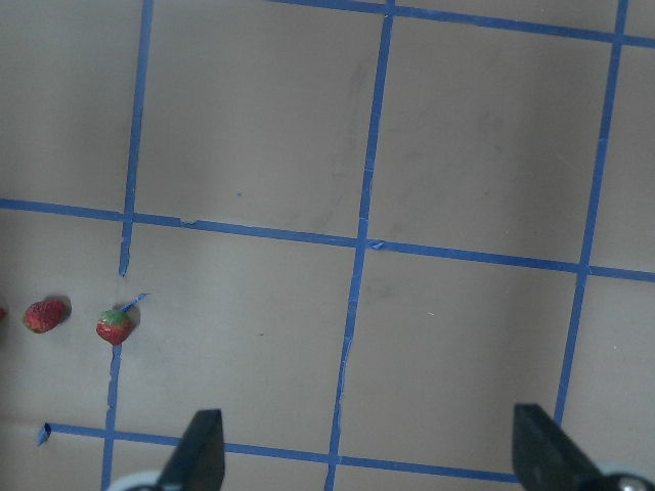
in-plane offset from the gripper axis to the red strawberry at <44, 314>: 30.2 cm left, 4.3 cm down.
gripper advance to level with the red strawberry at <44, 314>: 31.1 cm.
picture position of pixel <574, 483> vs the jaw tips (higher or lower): Lower.
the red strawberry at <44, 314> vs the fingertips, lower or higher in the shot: Higher.
